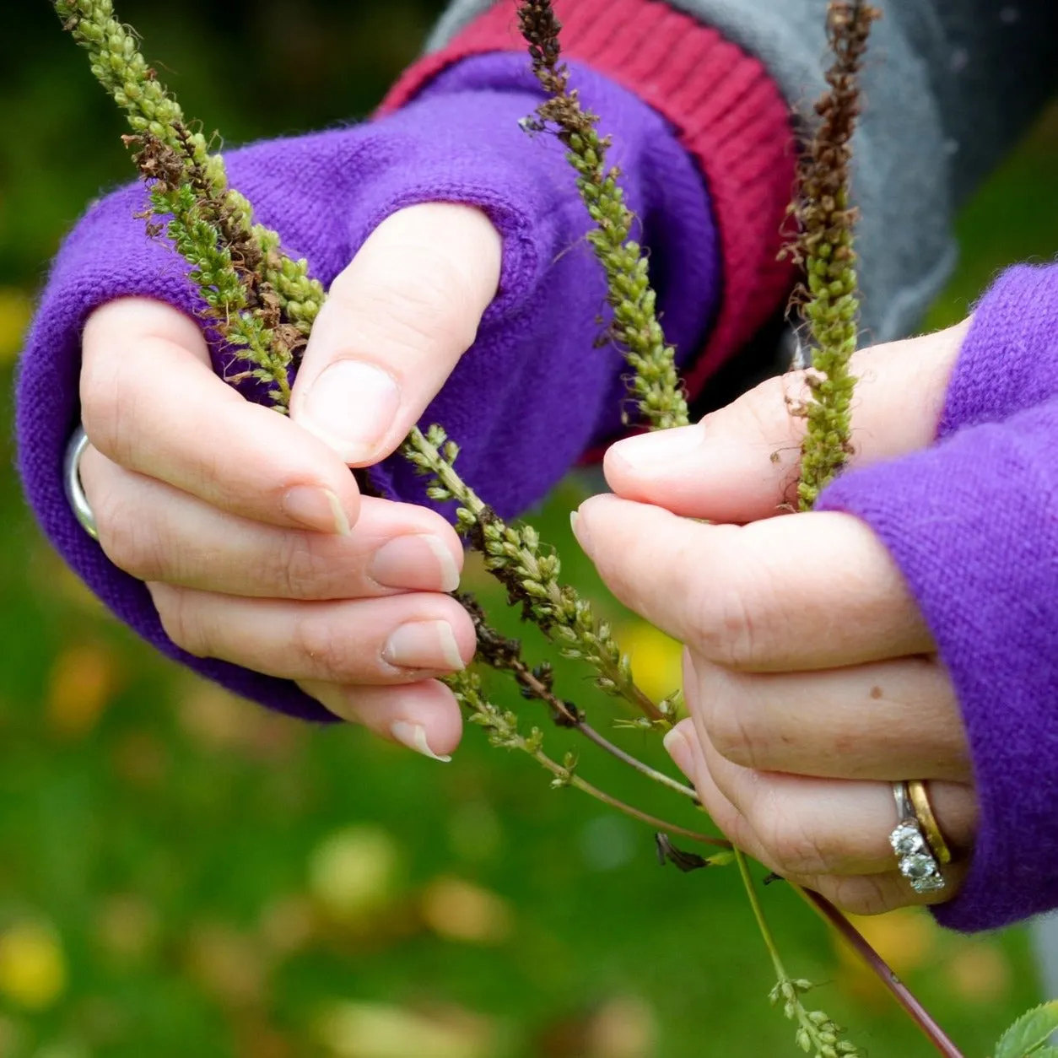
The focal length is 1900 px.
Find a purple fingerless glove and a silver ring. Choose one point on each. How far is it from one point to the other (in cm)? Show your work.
Purple fingerless glove: at (329, 219), depth ≈ 33.3 cm
Silver ring: at (76, 484), depth ≈ 33.2 cm
Offset across the image ≈ 6.4 cm
Depth offset = 33.3 - 33.2 = 0.1 cm
Total distance = √(offset across the image² + depth offset²) = √(6.4² + 0.1²) = 6.4 cm
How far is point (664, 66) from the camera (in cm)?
40.2
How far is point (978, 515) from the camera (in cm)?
24.9
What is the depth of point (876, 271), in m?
0.412
